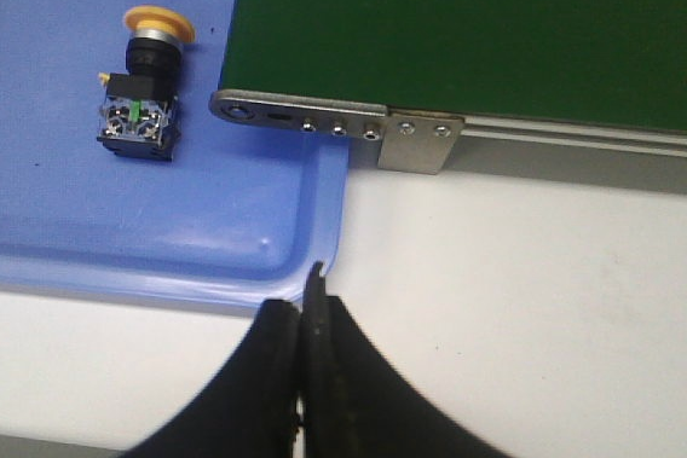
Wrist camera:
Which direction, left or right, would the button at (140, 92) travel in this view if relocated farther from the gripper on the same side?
left
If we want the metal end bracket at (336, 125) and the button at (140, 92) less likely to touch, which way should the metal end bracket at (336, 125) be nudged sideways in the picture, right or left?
right
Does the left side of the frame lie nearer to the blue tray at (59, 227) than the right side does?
yes
